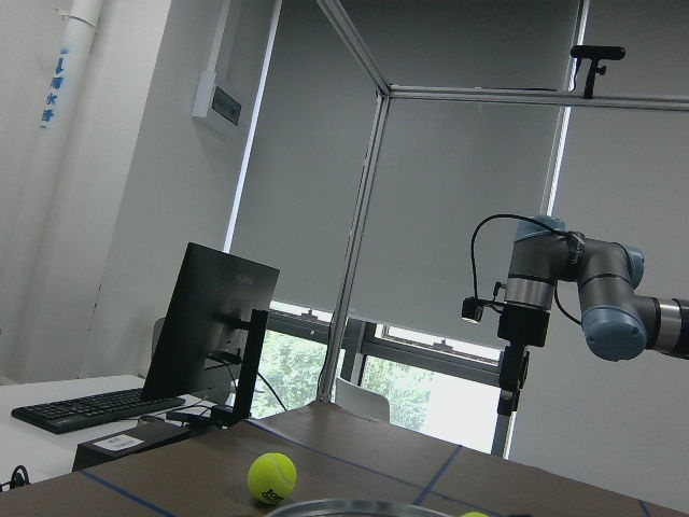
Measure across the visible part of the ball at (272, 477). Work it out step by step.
Physical span ~ 6.8 cm
Endpoints: (250, 467), (293, 488)
Apparent span = sqrt((293 - 250)**2 + (488 - 467)**2) = 48 px
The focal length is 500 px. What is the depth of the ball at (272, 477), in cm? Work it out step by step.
Depth = focal length * physical span / apparent span = 500 * 6.8 / 48 = 70.8 cm
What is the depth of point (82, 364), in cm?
214.5
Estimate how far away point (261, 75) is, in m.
3.028
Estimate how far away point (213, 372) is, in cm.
117.2
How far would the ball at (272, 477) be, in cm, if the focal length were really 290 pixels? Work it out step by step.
Depth = focal length * physical span / apparent span = 290 * 6.8 / 48 = 41.1 cm
